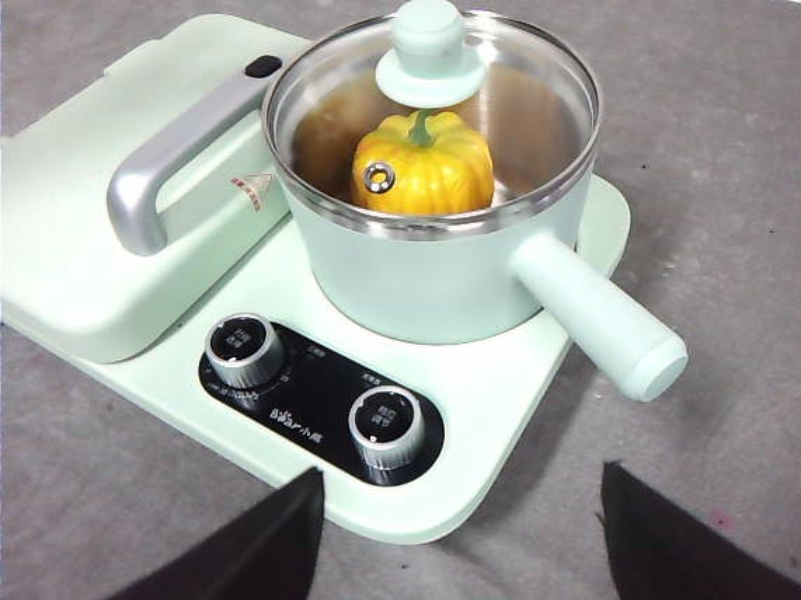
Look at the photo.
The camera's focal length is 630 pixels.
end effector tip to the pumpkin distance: 24.1 centimeters
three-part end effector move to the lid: left 1.4 centimeters; up 7.4 centimeters; forward 18.9 centimeters
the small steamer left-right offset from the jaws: left 0.6 centimeters
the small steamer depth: 27.9 centimeters
